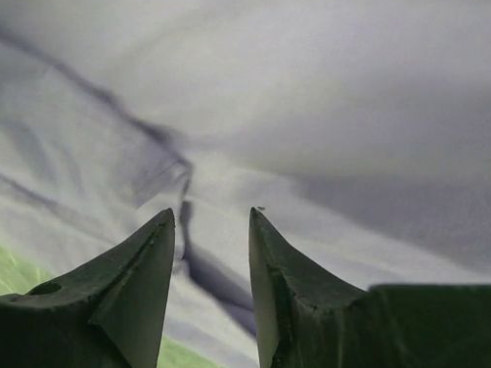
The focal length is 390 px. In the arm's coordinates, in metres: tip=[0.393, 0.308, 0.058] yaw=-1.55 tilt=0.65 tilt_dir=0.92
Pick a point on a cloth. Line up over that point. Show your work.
Cloth: pixel (336, 85)
Going straight down, the gripper lands at: (254, 180)
Offset right in the image ~ 0.032 m
Offset up in the image ~ 0.048 m
Image right, in the arm's axes = (cos(yaw), sin(yaw)) = (cos(-1.55), sin(-1.55)) = (0.021, -1.000)
Image up, in the arm's axes = (-sin(yaw), cos(yaw)) = (1.000, 0.021)
Move = offset right * image right + offset up * image up = 0.032 * (0.021, -1.000) + 0.048 * (1.000, 0.021) = (0.049, -0.031) m
Target = tip + move = (0.393, 0.308) + (0.049, -0.031) = (0.442, 0.277) m
Distance to move = sqrt(0.049**2 + (-0.031)**2) = 0.058 m
Lined up before moving (within 0.02 m)? 0.058 >= 0.02, so no
